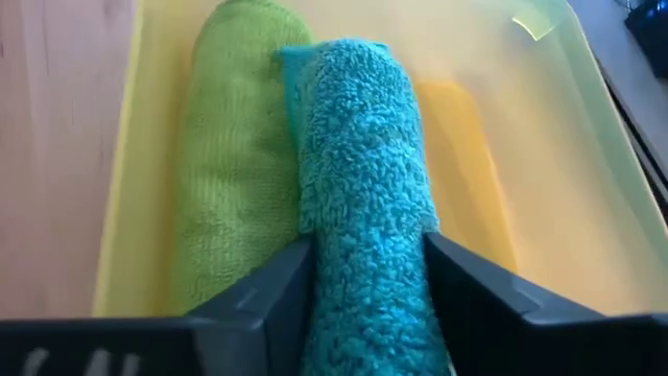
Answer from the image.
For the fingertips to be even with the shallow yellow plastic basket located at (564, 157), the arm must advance 13.1 cm.
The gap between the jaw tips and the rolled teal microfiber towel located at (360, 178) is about 2.5 cm.
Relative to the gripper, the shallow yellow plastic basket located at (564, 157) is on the right.
